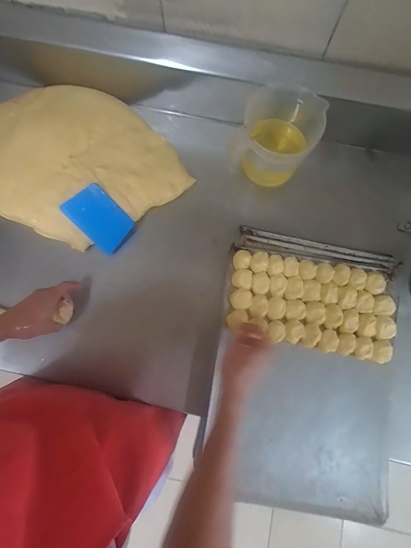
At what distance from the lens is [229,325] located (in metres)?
0.556

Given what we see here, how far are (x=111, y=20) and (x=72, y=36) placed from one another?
103 millimetres

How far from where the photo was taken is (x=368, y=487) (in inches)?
19.91

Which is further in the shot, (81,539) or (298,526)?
(298,526)

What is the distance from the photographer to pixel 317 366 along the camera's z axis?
543mm

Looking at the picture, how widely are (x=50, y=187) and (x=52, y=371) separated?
14.37 inches

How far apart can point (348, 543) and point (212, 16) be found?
1.835 metres

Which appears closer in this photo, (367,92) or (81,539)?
(81,539)

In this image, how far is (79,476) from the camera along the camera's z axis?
0.971ft

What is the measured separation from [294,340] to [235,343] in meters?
0.141

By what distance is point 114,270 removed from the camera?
60.8 centimetres

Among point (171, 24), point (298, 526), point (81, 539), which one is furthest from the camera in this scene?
point (298, 526)

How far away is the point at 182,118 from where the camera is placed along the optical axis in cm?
66.6

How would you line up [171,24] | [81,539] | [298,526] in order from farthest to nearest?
1. [298,526]
2. [171,24]
3. [81,539]

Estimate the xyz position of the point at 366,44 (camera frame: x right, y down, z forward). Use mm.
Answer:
(290, -414, 518)

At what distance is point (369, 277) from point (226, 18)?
0.540 metres

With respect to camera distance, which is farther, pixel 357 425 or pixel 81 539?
pixel 357 425

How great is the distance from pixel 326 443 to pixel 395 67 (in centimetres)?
71.0

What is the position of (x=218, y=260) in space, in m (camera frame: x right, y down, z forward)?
(0.029, -0.030, 0.617)

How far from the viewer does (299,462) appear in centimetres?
52.6

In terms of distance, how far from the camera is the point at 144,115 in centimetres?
68.1

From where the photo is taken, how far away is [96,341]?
587 mm

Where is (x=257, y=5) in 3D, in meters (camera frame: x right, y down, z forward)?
(0.088, -0.455, 0.488)
